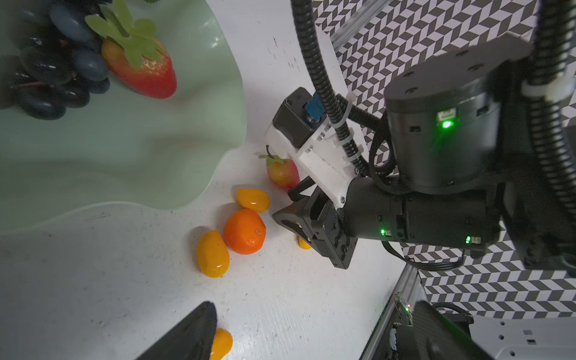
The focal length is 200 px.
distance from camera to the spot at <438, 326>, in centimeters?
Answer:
8 centimetres
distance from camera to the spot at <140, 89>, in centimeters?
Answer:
15 centimetres
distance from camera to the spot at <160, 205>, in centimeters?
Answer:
12 centimetres
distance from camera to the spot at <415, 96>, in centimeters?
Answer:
10 centimetres
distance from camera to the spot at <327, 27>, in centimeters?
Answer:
62 centimetres
